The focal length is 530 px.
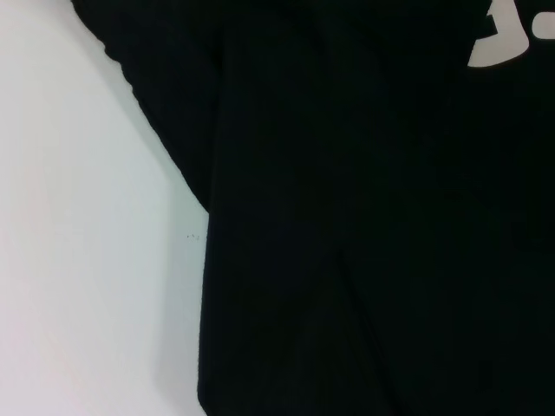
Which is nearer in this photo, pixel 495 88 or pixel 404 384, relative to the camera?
pixel 404 384

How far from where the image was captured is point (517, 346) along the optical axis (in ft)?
0.658

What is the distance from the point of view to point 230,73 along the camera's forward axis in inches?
8.05

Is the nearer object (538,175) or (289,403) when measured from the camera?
(289,403)

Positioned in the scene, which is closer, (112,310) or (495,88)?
(112,310)

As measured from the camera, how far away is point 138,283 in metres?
0.195

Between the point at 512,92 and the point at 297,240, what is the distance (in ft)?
0.387

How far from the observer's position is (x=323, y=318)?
0.193 meters

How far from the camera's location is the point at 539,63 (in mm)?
236

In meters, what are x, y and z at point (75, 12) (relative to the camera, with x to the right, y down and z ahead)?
(-0.080, -0.081, 0.217)

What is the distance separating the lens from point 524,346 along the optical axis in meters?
0.201

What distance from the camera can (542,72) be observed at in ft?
0.770

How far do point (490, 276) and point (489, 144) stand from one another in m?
0.056

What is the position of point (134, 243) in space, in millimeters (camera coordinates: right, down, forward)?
(-51, 12, 199)

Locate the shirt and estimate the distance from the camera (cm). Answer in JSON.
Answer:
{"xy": [364, 243], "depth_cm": 20.1}

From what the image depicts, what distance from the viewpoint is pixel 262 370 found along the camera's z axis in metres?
0.187

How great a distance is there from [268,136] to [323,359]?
0.279ft

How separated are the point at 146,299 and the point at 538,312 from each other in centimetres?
14.9
